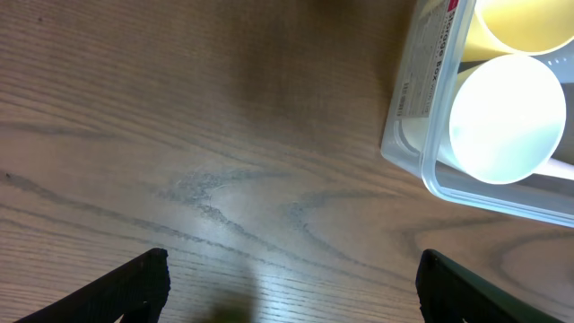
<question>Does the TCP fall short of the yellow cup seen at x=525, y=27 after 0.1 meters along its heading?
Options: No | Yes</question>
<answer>Yes</answer>
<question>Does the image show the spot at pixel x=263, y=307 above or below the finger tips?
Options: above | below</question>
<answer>below</answer>
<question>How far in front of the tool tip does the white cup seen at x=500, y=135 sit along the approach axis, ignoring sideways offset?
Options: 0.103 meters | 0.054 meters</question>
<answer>0.103 meters</answer>
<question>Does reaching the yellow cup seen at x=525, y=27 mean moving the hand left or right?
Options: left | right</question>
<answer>right</answer>
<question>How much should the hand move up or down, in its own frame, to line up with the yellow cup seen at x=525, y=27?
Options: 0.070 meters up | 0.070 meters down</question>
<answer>0.070 meters up</answer>
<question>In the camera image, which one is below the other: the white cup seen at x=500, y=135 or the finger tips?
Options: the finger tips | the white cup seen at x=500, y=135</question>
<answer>the finger tips</answer>
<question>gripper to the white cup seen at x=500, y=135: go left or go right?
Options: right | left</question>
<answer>right</answer>
